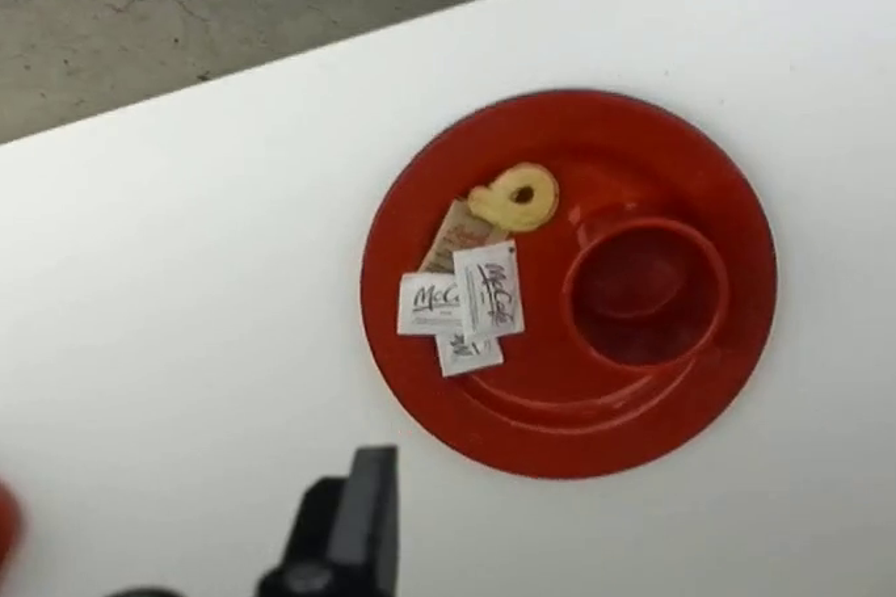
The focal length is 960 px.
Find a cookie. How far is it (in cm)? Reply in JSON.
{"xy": [518, 198], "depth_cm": 59.4}
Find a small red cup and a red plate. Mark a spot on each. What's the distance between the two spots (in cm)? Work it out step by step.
Small red cup: at (644, 294), depth ≈ 61.1 cm
Red plate: at (554, 445), depth ≈ 65.3 cm
Gap across the image ≈ 11.2 cm
Depth gap = 65.3 - 61.1 = 4.2 cm
Total distance = sqrt(gap across the image^2 + depth gap^2) = sqrt(11.2^2 + 4.2^2) = 12.0 cm
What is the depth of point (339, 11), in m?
1.418
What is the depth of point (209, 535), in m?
0.715
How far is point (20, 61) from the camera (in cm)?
148.1
